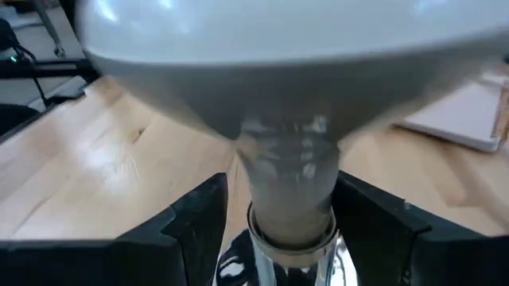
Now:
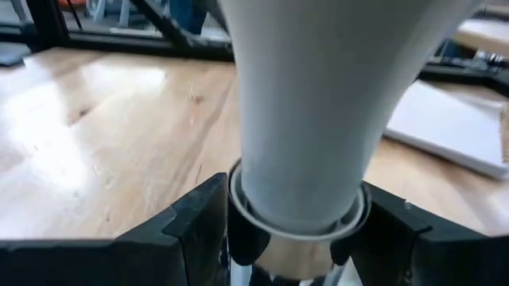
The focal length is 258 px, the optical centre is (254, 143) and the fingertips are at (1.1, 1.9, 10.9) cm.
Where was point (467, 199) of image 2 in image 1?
[457, 173]
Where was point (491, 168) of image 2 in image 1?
[481, 143]
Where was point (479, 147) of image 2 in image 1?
[472, 125]
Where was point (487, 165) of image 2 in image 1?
[478, 141]
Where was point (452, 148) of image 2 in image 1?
[451, 130]
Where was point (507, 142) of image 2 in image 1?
[502, 117]
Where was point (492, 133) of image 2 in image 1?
[492, 109]
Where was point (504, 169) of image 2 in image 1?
[491, 144]
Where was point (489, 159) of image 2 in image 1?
[479, 135]
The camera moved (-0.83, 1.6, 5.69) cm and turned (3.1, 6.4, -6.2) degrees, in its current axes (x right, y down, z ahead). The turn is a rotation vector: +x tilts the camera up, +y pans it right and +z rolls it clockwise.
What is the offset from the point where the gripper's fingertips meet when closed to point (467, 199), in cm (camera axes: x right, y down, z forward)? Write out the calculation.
In image 1: (457, 173)
Lens distortion: small
Without the rotation = (457, 173) rotated by (-3.1, -6.4, 6.2) degrees = (411, 203)
Shift in x = 411 - 467 = -56 px
Pixels from centre = 411 - 254 = 157 px
Depth = (focal length × move right - pixels from centre × move ahead) / shift = (258 × (-0.83) - 157 × 5.69) / (-56) = (-214.14 - 893.33) / (-56) = -1107.47 / (-56) = 19.8 cm
Right of the camera ≈ 16.6 cm
Down from the camera ≈ 4.4 cm
From the fingertips = (right, down, depth) - fingertips = (16.6, 4.4, 19.8) - (1.1, 1.9, 10.9) = (15.5, 2.5, 8.9) cm
Is that point where the fingertips would close? no
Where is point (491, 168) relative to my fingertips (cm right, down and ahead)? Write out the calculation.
In image 1: (481, 143)
Lens distortion: small
Without the rotation = (481, 143) rotated by (-3.1, -6.4, 6.2) degrees = (433, 177)
Shift in x = 433 - 491 = -58 px
Pixels from centre = 433 - 254 = 179 px
Depth = (focal length × move right - pixels from centre × move ahead) / shift = (258 × (-0.83) - 179 × 5.69) / (-58) = (-214.14 - 1018.51) / (-58) = -1232.65 / (-58) = 21.3 cm
Right of the camera ≈ 19.9 cm
Down from the camera ≈ 2.1 cm
From the fingertips = (right, down, depth) - fingertips = (19.9, 2.1, 21.3) - (1.1, 1.9, 10.9) = (18.8, 0.2, 10.4) cm
Is that point where the fingertips would close? no
